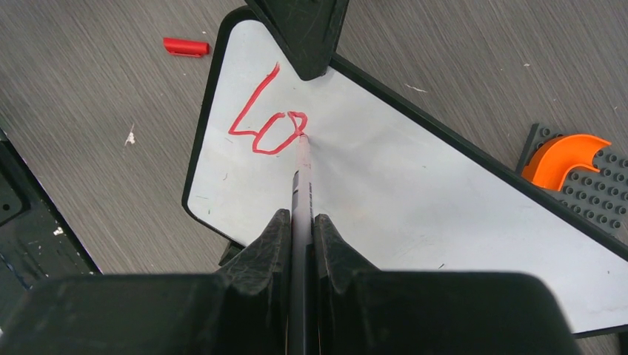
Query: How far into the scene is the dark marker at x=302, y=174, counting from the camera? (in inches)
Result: 6.3 in
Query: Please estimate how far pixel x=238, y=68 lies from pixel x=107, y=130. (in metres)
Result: 0.220 m
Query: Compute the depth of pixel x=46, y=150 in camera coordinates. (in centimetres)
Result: 31.2 cm
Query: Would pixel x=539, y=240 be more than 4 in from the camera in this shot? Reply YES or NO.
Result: YES
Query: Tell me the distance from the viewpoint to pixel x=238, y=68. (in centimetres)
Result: 16.7 cm
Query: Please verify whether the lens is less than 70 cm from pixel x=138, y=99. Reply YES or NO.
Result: YES
